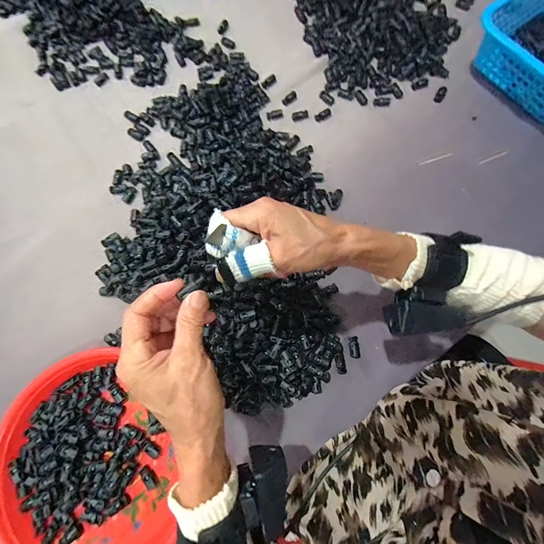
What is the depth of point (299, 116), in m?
0.488
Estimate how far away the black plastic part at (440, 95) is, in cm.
49.8
